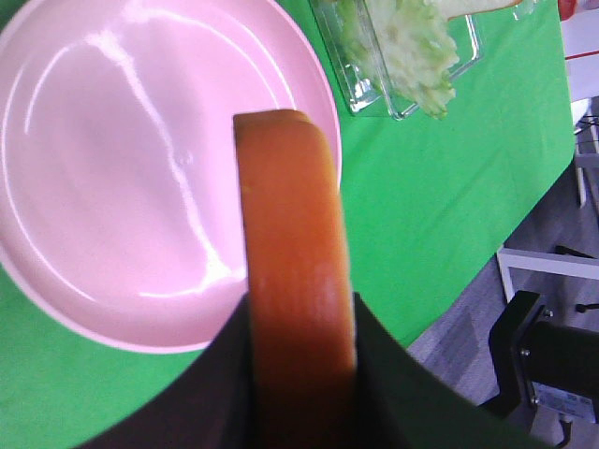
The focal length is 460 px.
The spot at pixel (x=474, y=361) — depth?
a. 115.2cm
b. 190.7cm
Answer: b
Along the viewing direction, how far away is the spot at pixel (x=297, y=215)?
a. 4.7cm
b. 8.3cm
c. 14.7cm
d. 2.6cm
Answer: b
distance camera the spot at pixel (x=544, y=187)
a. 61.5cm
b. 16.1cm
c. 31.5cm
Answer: a
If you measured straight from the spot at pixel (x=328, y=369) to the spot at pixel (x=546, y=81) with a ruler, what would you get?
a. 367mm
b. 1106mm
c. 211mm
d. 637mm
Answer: d
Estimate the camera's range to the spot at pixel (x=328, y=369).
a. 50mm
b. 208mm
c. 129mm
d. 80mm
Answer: d
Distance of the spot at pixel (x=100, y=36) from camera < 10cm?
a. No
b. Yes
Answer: a
